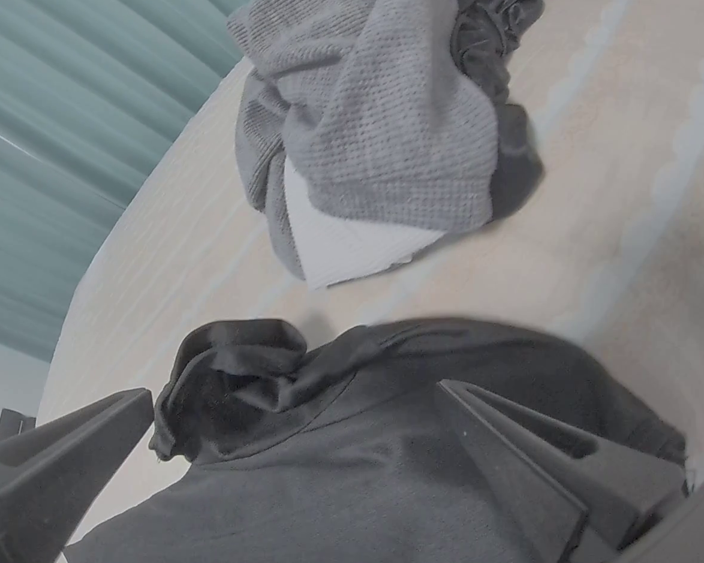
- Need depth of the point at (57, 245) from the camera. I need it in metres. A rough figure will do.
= 1.17
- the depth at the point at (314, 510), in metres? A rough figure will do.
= 0.13
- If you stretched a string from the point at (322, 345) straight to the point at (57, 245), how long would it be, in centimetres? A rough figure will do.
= 182
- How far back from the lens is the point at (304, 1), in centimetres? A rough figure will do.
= 13
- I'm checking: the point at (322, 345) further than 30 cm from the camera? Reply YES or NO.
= NO.
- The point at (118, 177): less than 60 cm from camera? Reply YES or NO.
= NO.
